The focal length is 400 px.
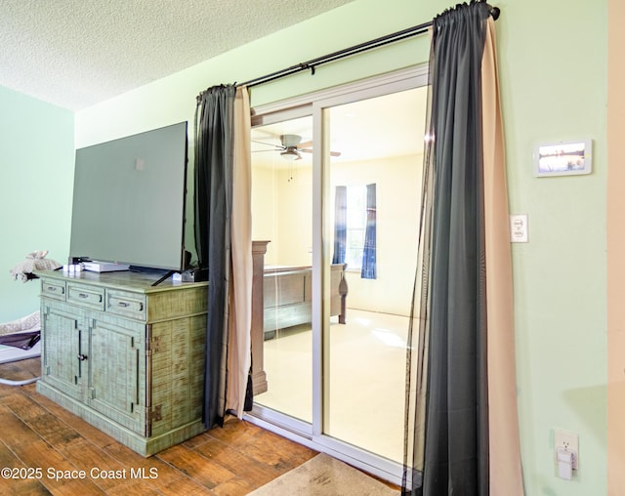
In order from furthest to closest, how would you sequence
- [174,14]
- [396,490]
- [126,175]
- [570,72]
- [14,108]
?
[14,108] → [126,175] → [174,14] → [396,490] → [570,72]

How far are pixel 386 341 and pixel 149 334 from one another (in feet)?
4.84

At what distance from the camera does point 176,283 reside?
2.53m

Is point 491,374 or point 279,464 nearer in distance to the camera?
point 491,374

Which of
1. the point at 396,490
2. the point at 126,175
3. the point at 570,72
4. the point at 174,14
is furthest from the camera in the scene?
the point at 126,175

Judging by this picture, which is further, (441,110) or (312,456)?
(312,456)

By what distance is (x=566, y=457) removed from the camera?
159 centimetres

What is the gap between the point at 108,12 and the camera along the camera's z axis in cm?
241

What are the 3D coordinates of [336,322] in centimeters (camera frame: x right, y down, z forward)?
(16, 50, 263)

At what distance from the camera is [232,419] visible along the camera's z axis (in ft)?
9.12

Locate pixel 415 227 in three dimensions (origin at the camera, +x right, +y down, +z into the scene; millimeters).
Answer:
(610, -124, 2352)

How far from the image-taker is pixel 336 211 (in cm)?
258

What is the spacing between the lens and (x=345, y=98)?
2.26 metres

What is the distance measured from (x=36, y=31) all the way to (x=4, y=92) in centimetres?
183

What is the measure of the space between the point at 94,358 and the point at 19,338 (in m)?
1.25

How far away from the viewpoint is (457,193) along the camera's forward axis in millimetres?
1677

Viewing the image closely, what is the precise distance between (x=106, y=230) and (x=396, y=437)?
2.57 m

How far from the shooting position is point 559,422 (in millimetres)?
1615

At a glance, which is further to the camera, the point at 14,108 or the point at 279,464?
the point at 14,108

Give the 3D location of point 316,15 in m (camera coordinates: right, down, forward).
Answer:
(0.03, -1.36, 2.32)

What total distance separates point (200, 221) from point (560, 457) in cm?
234

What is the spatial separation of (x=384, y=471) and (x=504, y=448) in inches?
28.1

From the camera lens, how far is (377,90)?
7.00 ft
